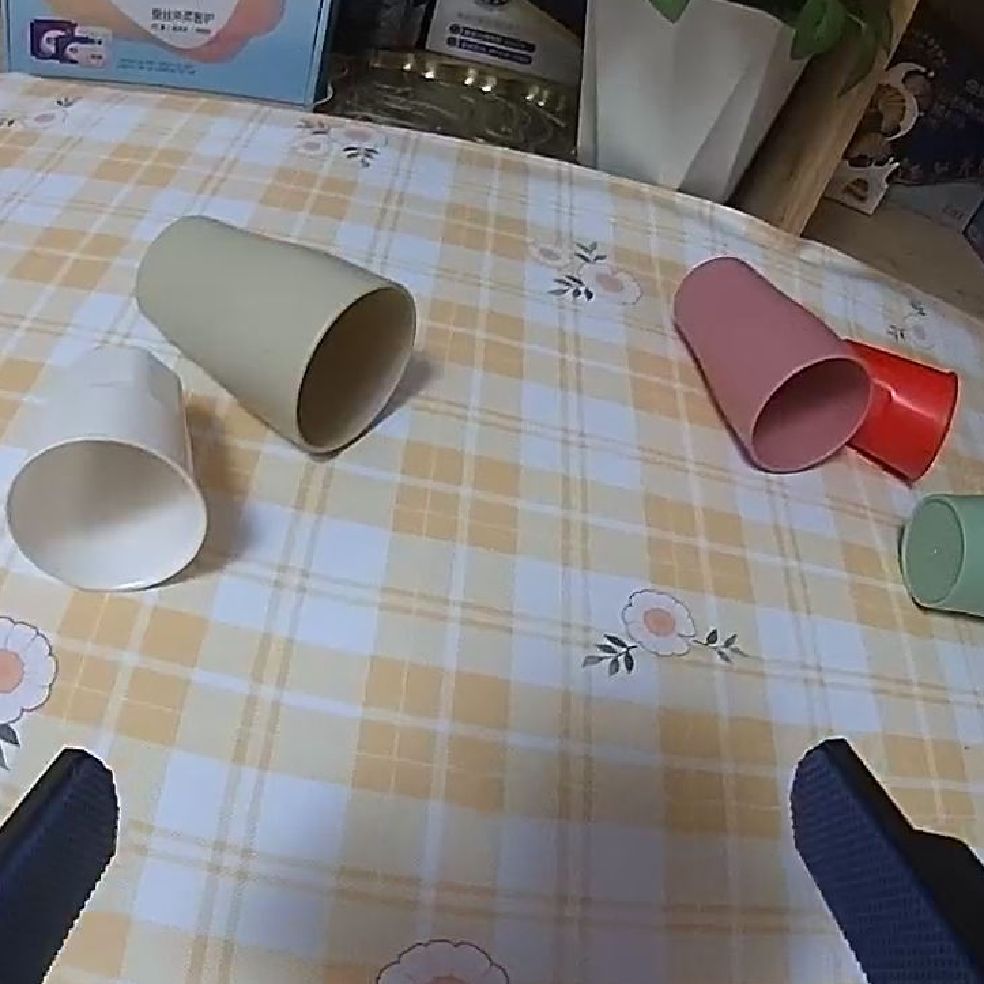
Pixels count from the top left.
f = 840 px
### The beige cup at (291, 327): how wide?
~62 mm.

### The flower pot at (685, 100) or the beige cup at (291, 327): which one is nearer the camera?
The beige cup.

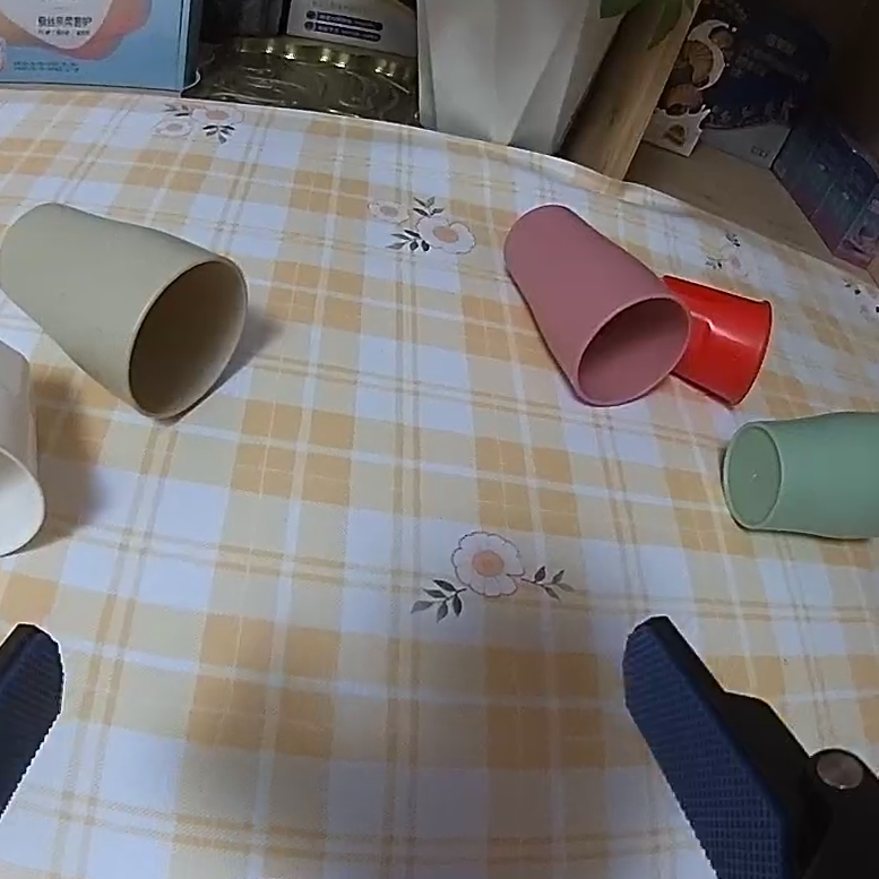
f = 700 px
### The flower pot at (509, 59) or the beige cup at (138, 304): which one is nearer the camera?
The beige cup.

